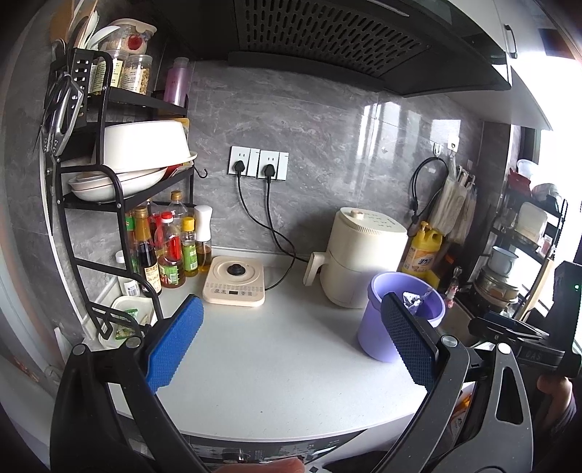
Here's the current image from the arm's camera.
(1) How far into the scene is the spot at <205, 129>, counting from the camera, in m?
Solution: roughly 0.577 m
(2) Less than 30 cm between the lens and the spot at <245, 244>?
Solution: no
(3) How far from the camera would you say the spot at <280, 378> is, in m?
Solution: roughly 0.383 m
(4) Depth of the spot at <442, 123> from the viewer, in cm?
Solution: roughly 63.7 cm
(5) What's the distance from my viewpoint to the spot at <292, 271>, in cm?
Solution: roughly 76.5 cm
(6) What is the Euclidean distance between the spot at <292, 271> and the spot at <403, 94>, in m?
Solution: roughly 0.722 m
